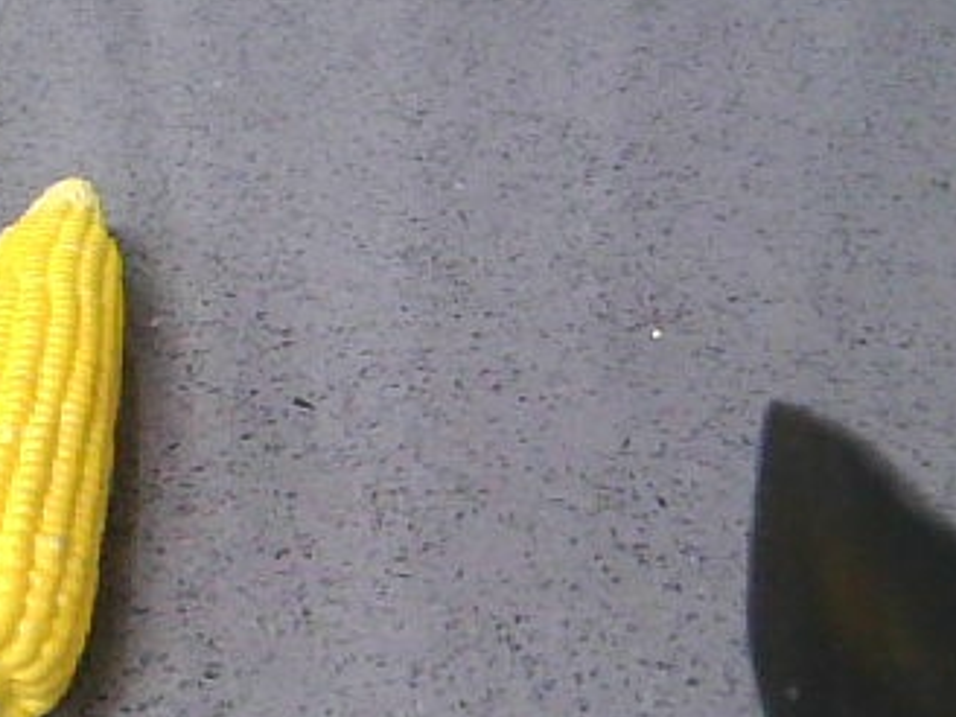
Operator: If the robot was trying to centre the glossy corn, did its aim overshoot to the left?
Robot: no
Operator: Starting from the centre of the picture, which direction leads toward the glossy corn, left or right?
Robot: left
